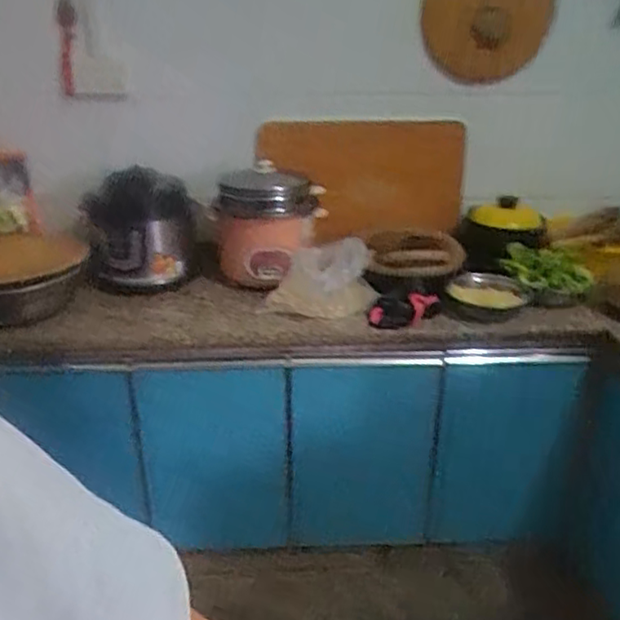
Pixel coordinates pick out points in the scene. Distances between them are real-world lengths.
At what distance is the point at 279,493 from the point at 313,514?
106 mm

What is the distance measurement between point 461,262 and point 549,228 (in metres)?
0.258

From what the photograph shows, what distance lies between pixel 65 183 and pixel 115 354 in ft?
1.541

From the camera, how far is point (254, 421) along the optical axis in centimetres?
168.7

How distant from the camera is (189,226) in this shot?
165.2 centimetres

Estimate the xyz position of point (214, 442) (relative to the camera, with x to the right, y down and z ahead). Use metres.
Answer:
(-0.249, 0.347, 1.668)

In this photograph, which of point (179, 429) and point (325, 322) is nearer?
point (325, 322)

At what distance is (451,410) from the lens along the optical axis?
1.516m

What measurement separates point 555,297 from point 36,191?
130.9 centimetres

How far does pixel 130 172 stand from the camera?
5.124 feet

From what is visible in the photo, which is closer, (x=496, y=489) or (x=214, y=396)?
(x=496, y=489)

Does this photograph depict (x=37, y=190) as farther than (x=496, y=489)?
Yes

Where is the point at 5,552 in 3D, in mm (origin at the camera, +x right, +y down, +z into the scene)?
(-104, 83, 217)

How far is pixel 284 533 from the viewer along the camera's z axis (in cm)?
170.2

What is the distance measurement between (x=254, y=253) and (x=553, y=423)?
2.641 feet

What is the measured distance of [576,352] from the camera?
1.418m

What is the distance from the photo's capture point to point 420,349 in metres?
1.464

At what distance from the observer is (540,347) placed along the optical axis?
4.772ft

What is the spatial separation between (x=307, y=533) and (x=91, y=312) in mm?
805

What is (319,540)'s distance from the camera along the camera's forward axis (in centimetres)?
169.7

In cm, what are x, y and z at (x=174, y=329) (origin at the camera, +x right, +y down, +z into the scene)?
(-31.4, 4.6, 147.1)
